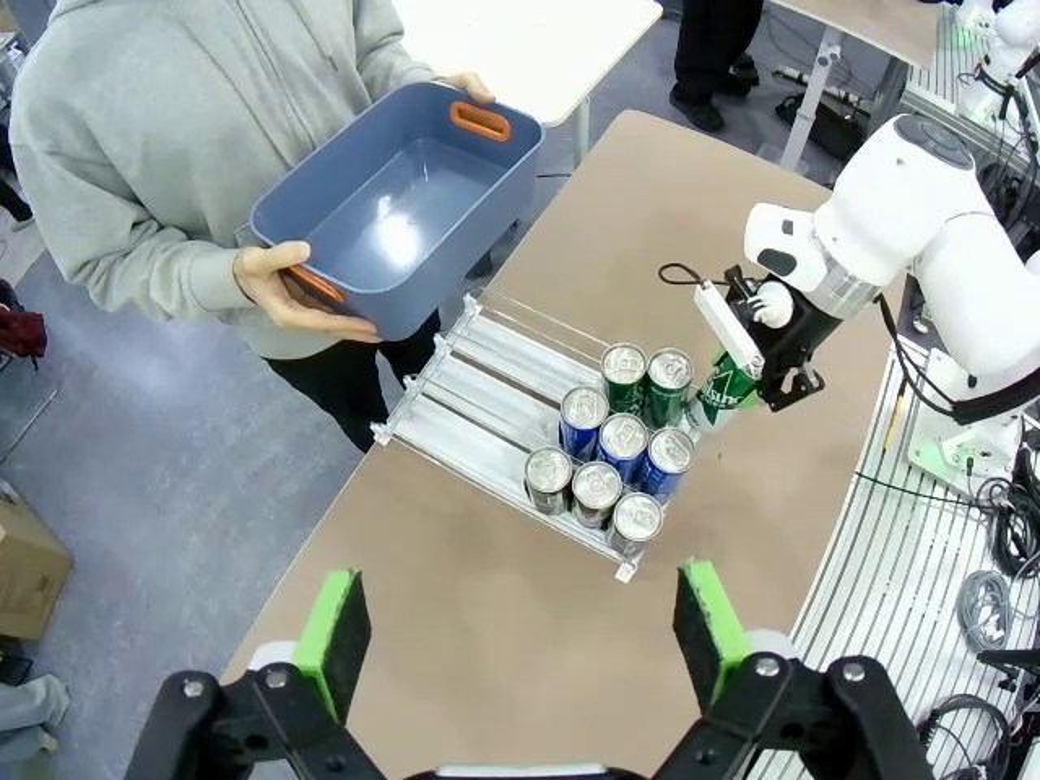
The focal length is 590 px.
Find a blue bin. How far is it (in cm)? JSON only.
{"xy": [398, 203], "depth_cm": 64.0}
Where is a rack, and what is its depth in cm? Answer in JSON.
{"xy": [478, 410], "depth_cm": 77.7}
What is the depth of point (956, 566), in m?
0.759
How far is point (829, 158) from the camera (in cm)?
216.7
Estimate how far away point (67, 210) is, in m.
0.444
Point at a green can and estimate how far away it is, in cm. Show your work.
Pixel: (670, 372)
Endpoints: (647, 386), (687, 391)
Span in pixels = √((687 − 647)² + (391 − 386)²) = 40 px
Physical span ≈ 4.5 cm
Depth = focal length × physical span / span in pixels = 590 × 4.5 / 40 = 66.4 cm
